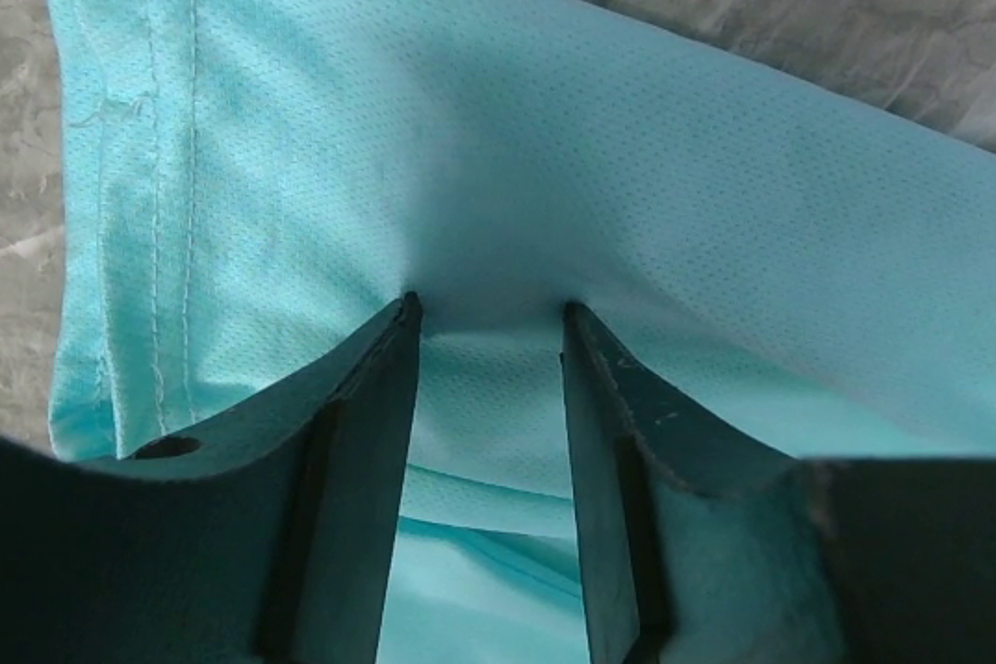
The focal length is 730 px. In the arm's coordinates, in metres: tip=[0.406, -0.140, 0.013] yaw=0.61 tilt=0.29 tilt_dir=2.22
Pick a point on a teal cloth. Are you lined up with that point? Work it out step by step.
Teal cloth: at (325, 115)
Where the gripper would land: (489, 317)
Error right in the picture ≈ -0.027 m
Error up in the picture ≈ 0.046 m
Picture right, in the arm's axes = (cos(yaw), sin(yaw)) = (cos(0.61), sin(0.61)) = (0.820, 0.573)
Picture up, in the arm's axes = (-sin(yaw), cos(yaw)) = (-0.573, 0.820)
Move = error right × picture right + error up × picture up = -0.027 × (0.820, 0.573) + 0.046 × (-0.573, 0.820) = (-0.048, 0.022) m
New position = tip + move = (0.406, -0.140) + (-0.048, 0.022) = (0.358, -0.118) m
Length of the move = √((-0.048)² + 0.022²) = 0.053 m
Lined up (within 0.02 m)? 0.053 ≥ 0.02, so no
